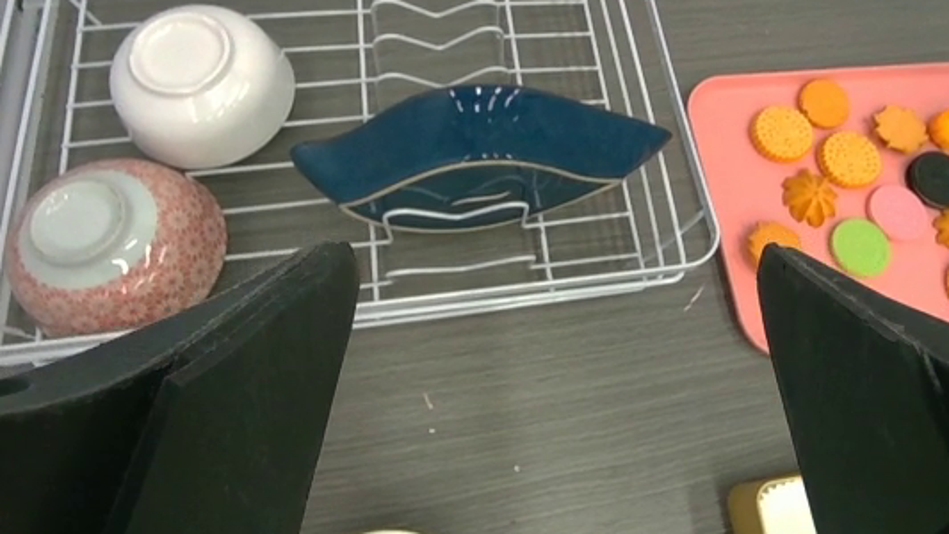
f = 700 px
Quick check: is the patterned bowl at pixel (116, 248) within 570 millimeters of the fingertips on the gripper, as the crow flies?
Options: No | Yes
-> Yes
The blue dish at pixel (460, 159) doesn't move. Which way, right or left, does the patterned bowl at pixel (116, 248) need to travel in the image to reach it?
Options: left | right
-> right
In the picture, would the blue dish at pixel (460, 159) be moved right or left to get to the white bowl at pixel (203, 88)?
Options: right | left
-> left
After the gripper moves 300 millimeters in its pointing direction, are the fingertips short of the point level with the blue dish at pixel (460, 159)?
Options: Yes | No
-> No
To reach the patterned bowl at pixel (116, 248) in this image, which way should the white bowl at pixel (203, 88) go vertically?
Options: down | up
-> down
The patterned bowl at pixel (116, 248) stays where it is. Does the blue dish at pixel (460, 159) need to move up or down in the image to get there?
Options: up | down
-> down
